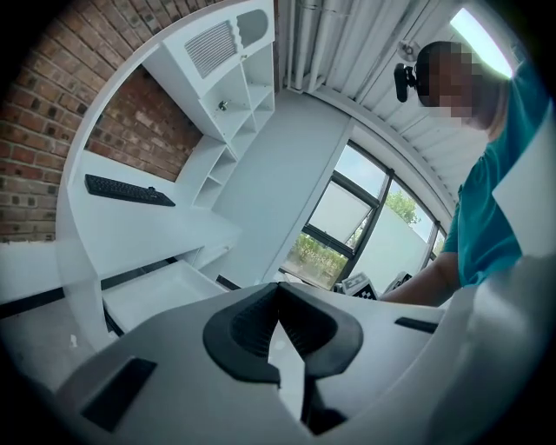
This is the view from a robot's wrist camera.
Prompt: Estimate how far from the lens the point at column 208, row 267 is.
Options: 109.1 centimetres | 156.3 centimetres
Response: 109.1 centimetres

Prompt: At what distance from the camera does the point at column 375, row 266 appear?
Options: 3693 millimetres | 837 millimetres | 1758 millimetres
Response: 1758 millimetres

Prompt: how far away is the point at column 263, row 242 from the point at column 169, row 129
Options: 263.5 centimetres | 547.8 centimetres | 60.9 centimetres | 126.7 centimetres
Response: 126.7 centimetres

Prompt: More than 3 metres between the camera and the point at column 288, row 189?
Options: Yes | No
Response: No

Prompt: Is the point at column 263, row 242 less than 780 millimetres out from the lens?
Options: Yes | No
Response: No

